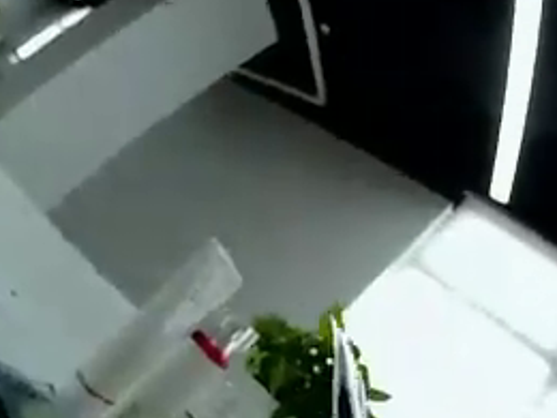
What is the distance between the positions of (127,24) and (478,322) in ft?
8.825

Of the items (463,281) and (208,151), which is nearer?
(463,281)

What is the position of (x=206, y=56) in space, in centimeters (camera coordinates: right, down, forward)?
(-50.1, -103.4, 295.4)

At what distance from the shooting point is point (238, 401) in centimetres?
30.2

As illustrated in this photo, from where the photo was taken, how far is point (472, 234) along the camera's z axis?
2.658 m

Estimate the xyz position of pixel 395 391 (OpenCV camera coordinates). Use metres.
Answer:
(0.608, 0.965, 2.214)

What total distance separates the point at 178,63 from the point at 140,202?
1.075m

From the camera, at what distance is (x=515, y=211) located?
8.653 ft

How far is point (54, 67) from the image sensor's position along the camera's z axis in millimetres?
2403

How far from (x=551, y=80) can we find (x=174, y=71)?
2.259 metres

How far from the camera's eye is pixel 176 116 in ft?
12.409

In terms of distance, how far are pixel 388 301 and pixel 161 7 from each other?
2239mm

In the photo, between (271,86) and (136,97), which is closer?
(136,97)

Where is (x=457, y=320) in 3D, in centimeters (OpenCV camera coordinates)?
(100.1, 62.5, 236.1)

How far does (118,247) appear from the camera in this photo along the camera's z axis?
310.2cm

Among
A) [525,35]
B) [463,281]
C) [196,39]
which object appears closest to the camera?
[525,35]

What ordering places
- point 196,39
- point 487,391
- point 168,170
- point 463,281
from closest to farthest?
point 487,391 < point 463,281 < point 196,39 < point 168,170

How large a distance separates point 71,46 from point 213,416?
2796mm

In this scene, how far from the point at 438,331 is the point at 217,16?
239.1 cm

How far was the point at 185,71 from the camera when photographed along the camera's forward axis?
292.1 cm

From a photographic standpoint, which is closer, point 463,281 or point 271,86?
point 463,281

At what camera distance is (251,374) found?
3.023 ft

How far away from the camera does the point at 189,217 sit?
3.126m
